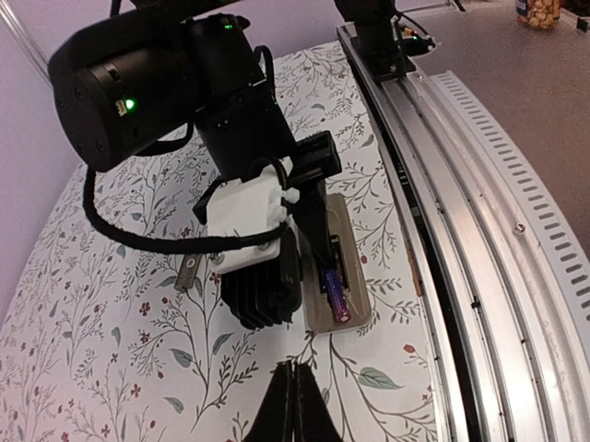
Checking: how far is the point at (446,92) from my camera right now? Give it in m. Digits only.
0.363
Which of these two is further from the camera: the point at (246,382), the point at (116,188)?
point at (116,188)
How much distance lies between the point at (116,188) and the point at (553,112), point to point? Give it in m. Digits only.
0.685
Order the point at (553,112) and the point at (231,426) by distance to the camera: which is closest?
point at (231,426)
Let me know the depth of the point at (281,401). Give it in m. Digits only.
0.071
What's the distance from my viewpoint to the point at (123,264)? Give it in m. Digits only.
0.372
